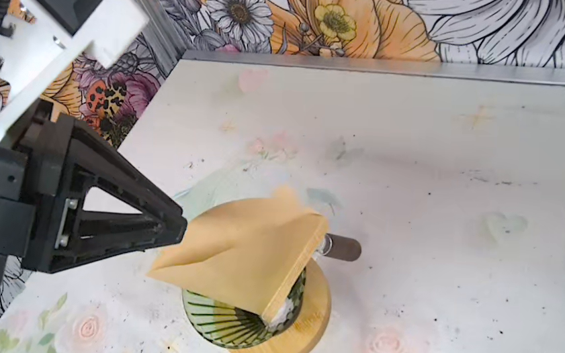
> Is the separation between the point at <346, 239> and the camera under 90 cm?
yes
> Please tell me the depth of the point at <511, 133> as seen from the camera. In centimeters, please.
53.5 cm
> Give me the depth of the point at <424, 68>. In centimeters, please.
64.3 cm
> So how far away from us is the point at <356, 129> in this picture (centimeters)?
61.1 cm
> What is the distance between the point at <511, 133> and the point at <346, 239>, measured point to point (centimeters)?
21.7 cm
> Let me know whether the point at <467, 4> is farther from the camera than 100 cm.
no
